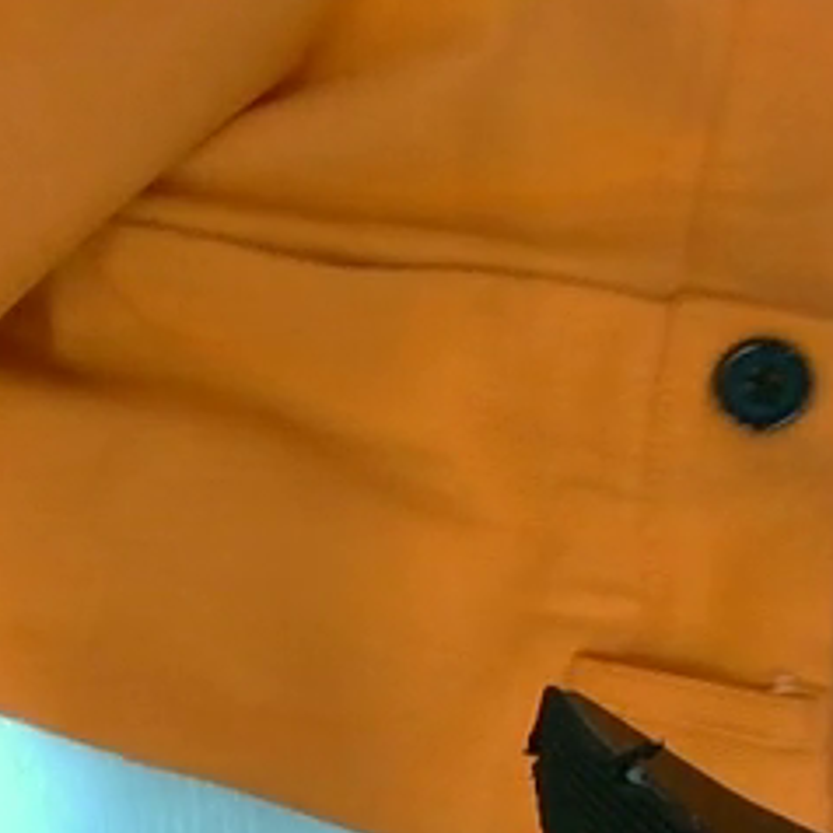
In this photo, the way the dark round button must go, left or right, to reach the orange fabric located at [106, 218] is left.
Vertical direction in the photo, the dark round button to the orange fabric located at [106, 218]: up.
